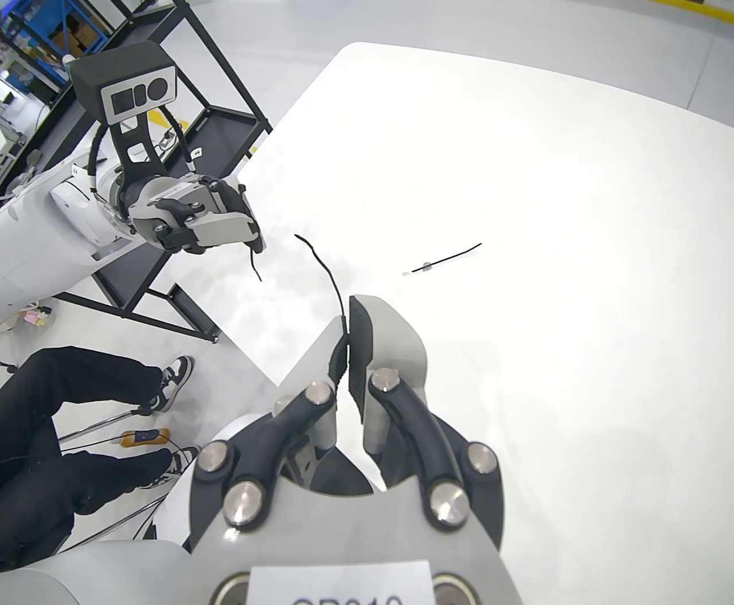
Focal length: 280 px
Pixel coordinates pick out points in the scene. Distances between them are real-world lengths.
The distance from the spot at pixel (318, 54) to the spot at pixel (643, 470) is 2.41 metres.
In camera coordinates, the spot at pixel (588, 154) has a depth of 0.32 metres.
From the camera's viewpoint, the closer of the spot at pixel (318, 54) and the spot at pixel (511, 141) is the spot at pixel (511, 141).
Between the spot at pixel (568, 250) and the spot at pixel (643, 470), the one lying at greater depth is the spot at pixel (568, 250).
